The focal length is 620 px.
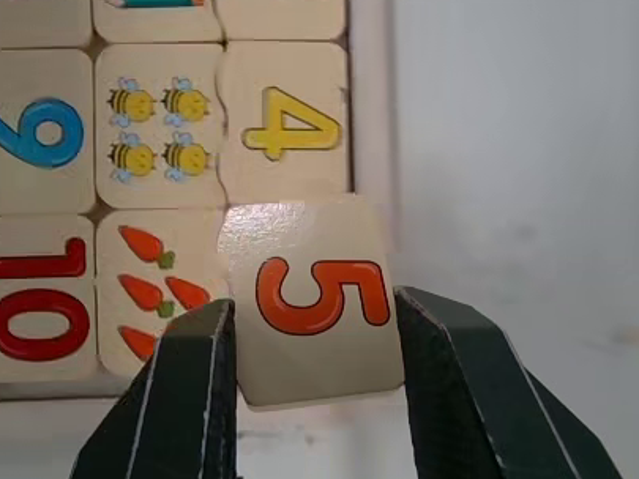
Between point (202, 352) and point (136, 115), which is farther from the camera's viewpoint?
point (136, 115)

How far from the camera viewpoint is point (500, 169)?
5.82 inches

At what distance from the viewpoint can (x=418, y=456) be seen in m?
0.092

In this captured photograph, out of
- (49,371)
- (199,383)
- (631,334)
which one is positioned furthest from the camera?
(631,334)

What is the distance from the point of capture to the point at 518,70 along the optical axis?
14.9cm

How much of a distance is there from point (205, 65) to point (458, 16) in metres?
0.059

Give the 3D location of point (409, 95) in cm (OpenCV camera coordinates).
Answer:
(2.0, -3.3, 14.5)

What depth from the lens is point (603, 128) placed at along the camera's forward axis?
0.497ft

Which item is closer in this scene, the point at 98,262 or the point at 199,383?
the point at 199,383

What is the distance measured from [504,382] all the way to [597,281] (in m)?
0.088

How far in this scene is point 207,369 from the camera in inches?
2.97

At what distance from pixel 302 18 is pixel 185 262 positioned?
0.195 ft

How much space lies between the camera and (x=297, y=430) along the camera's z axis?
139mm

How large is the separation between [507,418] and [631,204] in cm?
10.2

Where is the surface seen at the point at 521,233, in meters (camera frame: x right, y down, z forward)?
(0.046, -0.001, 0.148)

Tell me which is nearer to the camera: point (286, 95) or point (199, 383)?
point (199, 383)

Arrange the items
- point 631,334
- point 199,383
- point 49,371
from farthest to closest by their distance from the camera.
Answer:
point 631,334 → point 49,371 → point 199,383

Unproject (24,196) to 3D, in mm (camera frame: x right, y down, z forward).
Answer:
(-64, -9, 129)

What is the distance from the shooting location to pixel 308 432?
13.9 centimetres

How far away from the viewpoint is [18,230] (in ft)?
0.420

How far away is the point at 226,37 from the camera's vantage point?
0.136 meters
